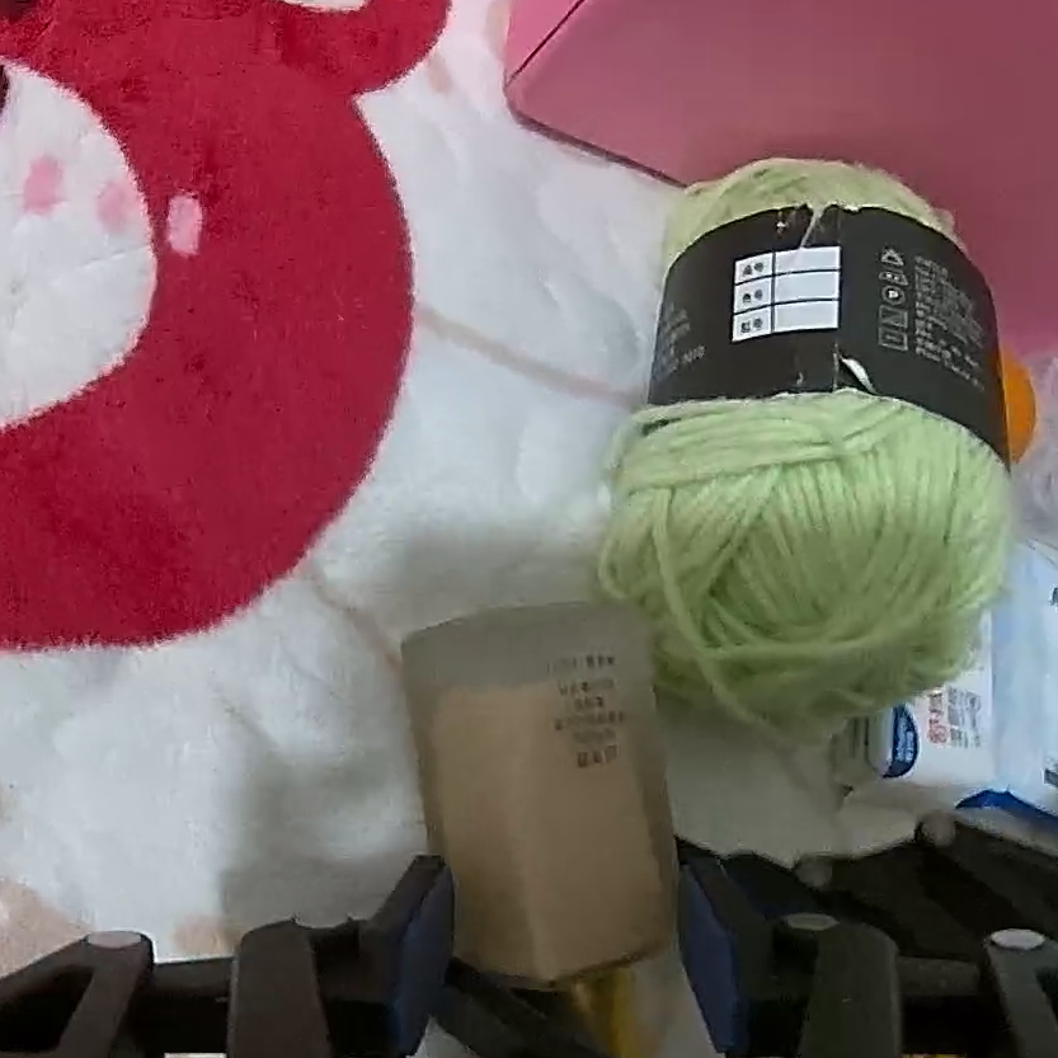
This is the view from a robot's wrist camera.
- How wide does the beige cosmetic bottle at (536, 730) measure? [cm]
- 4.1 centimetres.
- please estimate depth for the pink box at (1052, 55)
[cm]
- 14.0 centimetres.
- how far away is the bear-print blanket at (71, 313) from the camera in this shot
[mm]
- 142 millimetres.
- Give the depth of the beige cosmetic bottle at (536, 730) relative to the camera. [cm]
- 15.0 centimetres.
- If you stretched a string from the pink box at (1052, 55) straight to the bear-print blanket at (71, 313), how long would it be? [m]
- 0.191 metres.
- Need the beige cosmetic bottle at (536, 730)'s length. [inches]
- 2.4 inches.
